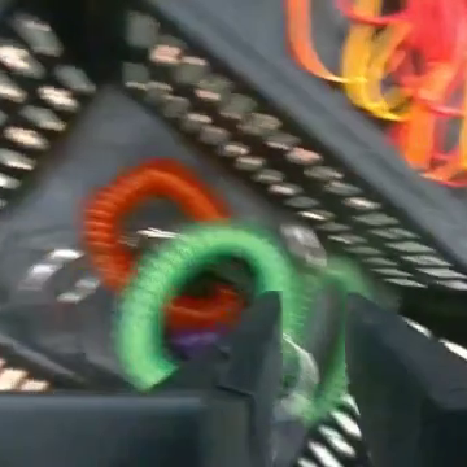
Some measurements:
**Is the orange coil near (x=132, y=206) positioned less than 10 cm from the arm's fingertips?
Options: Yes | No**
Yes

